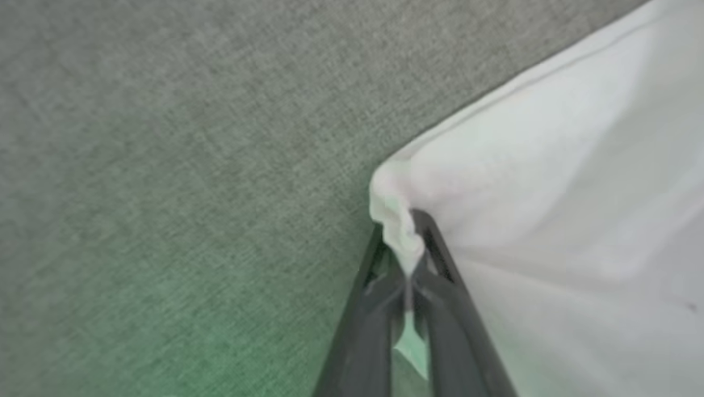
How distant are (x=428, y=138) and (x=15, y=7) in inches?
3.52

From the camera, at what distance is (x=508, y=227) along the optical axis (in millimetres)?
88

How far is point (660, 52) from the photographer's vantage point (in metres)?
0.079

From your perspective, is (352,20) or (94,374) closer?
(352,20)

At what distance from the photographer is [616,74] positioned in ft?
0.264

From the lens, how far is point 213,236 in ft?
0.297

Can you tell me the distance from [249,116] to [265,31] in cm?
1.8

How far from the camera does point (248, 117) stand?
8.5cm

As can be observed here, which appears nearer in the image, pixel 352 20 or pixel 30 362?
pixel 352 20

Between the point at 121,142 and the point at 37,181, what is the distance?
20 millimetres

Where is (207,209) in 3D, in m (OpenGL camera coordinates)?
(-0.030, -0.002, -0.089)

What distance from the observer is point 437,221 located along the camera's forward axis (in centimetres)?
8.7

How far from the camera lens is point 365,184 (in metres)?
0.086

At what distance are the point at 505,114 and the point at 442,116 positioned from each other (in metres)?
0.014

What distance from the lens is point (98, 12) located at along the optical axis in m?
0.083

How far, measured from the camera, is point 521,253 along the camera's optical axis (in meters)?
0.089

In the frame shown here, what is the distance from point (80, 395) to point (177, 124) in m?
0.068

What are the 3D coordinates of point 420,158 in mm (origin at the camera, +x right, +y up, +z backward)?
(15, 9, -84)

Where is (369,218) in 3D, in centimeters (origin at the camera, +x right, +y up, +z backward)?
(0.4, -0.4, -8.8)
